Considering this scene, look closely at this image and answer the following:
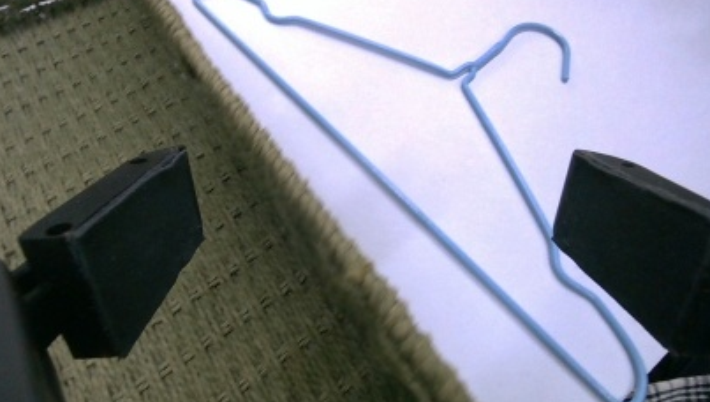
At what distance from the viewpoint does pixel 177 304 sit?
0.195 m

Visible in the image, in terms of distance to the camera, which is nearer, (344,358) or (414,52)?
(344,358)

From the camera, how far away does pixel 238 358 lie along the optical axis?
0.610 ft

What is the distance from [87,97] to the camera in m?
0.250

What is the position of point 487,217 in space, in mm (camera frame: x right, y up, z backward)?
(80, -10, -231)

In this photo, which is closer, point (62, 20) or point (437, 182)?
point (437, 182)

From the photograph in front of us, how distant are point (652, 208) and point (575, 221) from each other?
2.0cm

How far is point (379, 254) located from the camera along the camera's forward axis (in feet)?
0.711

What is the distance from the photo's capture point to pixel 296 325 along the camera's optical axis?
0.194 m

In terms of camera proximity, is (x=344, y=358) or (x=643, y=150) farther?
(x=643, y=150)

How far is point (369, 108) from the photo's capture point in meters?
0.262

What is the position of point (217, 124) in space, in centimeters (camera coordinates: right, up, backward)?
(-8.8, 4.9, -24.4)

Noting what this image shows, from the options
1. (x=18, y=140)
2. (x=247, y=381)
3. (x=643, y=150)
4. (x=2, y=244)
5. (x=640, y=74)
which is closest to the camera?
(x=247, y=381)

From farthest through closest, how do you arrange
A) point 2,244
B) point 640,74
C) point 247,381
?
point 640,74 → point 2,244 → point 247,381

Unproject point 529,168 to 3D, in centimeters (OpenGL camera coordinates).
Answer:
(11.4, 2.1, -24.8)

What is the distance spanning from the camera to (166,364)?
18.3 cm

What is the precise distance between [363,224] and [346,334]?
0.062 m

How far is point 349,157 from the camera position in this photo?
0.244m

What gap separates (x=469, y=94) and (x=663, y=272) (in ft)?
0.732

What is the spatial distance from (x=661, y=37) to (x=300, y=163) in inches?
12.37

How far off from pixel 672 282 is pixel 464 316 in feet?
0.478

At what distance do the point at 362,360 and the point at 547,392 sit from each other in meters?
0.094

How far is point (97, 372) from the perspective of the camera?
0.589 feet
